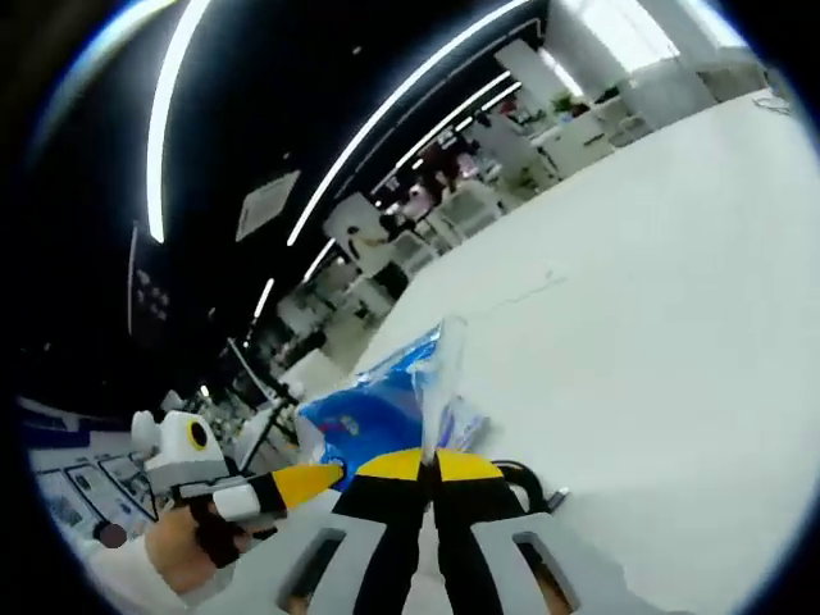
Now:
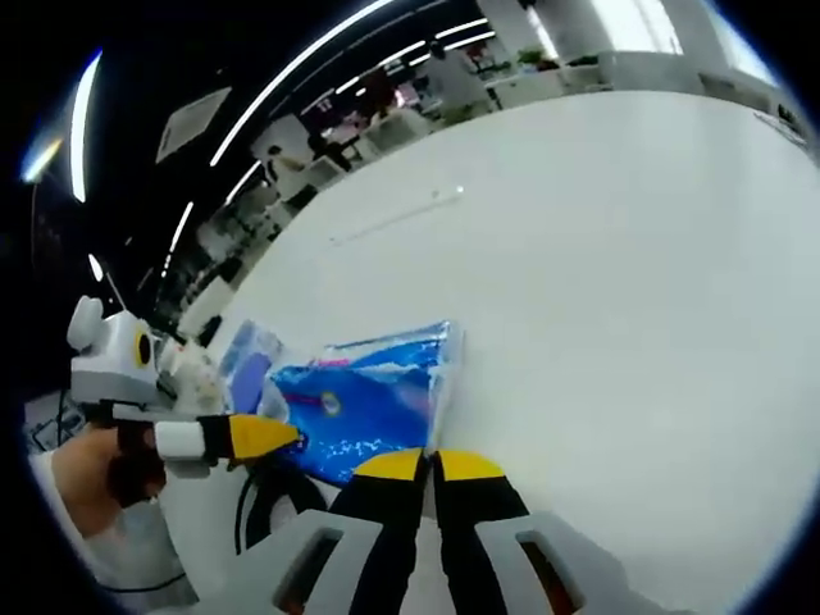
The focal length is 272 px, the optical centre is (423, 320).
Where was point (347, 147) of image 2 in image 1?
[420, 222]
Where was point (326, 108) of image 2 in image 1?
[394, 186]
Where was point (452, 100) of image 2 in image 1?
[509, 164]
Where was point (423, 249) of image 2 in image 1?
[555, 317]
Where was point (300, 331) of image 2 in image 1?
[468, 385]
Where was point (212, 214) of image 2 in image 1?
[292, 290]
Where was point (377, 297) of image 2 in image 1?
[533, 354]
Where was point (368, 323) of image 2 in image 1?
[532, 371]
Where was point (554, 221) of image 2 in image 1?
[635, 287]
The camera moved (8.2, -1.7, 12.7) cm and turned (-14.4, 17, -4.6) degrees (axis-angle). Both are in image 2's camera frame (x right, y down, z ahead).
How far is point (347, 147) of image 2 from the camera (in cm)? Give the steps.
In image 1: (420, 222)
Lens distortion: too large to triangulate
Estimated depth ≈ 285.8 cm
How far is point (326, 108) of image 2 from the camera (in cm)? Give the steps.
In image 1: (394, 186)
Lens distortion: too large to triangulate
Estimated depth ≈ 238.9 cm
